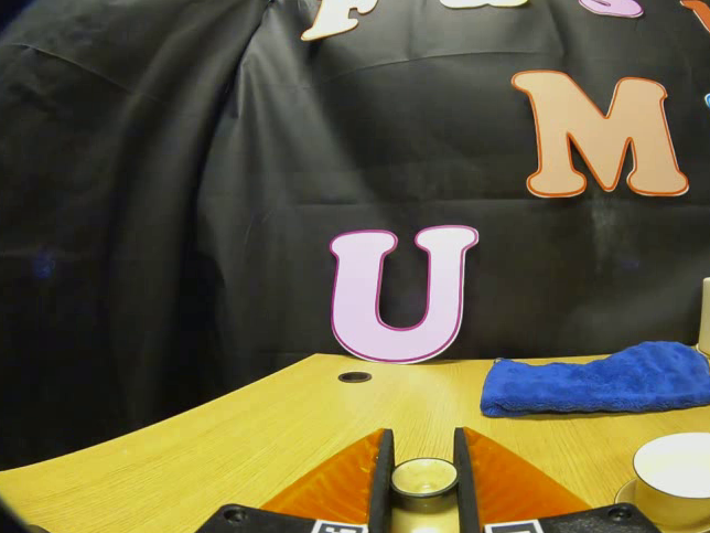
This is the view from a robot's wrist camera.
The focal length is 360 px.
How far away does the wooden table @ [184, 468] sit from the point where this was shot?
0.250 m

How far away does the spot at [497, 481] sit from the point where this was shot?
0.090 m

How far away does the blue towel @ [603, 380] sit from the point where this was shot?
0.336 m

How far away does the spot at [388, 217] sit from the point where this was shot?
0.741 m

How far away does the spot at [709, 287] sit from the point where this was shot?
0.407 m

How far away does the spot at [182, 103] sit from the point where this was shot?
0.630 m

